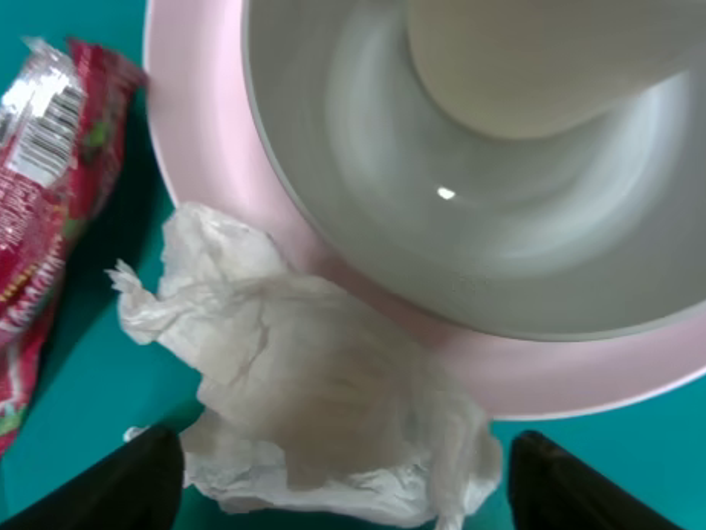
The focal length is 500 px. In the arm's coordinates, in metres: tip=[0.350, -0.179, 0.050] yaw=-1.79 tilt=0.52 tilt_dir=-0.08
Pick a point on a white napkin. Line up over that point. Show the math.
White napkin: at (338, 429)
Spot straight below the gripper: (347, 438)
Offset right in the picture: about -0.001 m
Offset up in the picture: about 0.002 m
Picture right, in the arm's axes = (cos(yaw), sin(yaw)) = (cos(-1.79), sin(-1.79)) = (-0.217, -0.976)
Picture up, in the arm's axes = (-sin(yaw), cos(yaw)) = (0.976, -0.217)
Move = offset right * picture right + offset up * picture up = -0.001 * (-0.217, -0.976) + 0.002 * (0.976, -0.217) = (0.002, 0.001) m
Goal = tip + move = (0.350, -0.179) + (0.002, 0.001) = (0.352, -0.178) m
Length of the move = sqrt(0.002^2 + 0.001^2) = 0.002 m
Lined up already (within 0.02 m)? 0.002 < 0.02, so yes
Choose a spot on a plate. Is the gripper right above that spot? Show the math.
Plate: at (535, 381)
Spot straight below the gripper: (347, 438)
Offset right in the picture: about 0.046 m
Offset up in the picture: about 0.009 m
Picture right, in the arm's axes = (cos(yaw), sin(yaw)) = (cos(-1.79), sin(-1.79)) = (-0.217, -0.976)
Picture up, in the arm's axes = (-sin(yaw), cos(yaw)) = (0.976, -0.217)
Move = offset right * picture right + offset up * picture up = 0.046 * (-0.217, -0.976) + 0.009 * (0.976, -0.217) = (-0.001, -0.047) m
Goal = tip + move = (0.350, -0.179) + (-0.001, -0.047) = (0.349, -0.226) m
Length of the move = sqrt((-0.001)^2 + (-0.047)^2) = 0.047 m
Lined up (within 0.02 m)? 0.047 >= 0.02, so no
